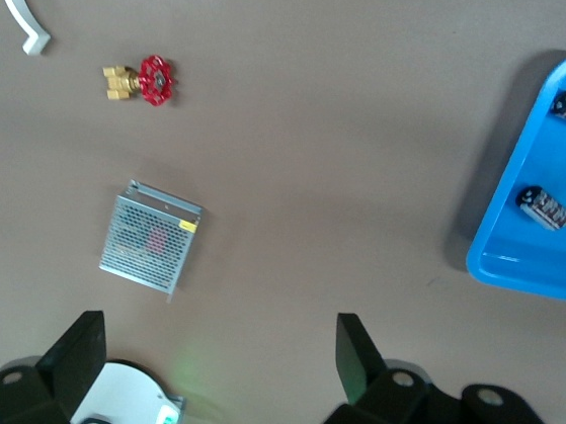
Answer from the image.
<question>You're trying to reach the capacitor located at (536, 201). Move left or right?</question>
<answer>right</answer>
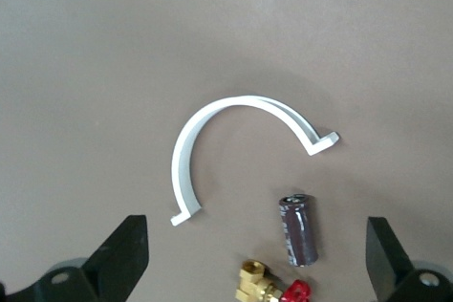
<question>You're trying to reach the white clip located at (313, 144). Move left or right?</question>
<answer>right</answer>
